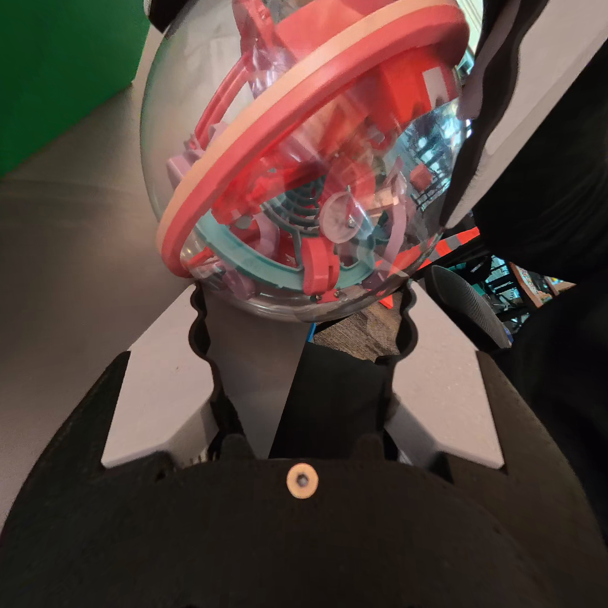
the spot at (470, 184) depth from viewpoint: 8.4 centimeters.
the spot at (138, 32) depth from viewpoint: 17.5 centimeters.
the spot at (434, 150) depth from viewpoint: 9.0 centimeters.
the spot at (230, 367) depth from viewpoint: 16.3 centimeters.
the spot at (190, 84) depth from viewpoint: 7.9 centimeters.
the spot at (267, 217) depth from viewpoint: 8.7 centimeters.
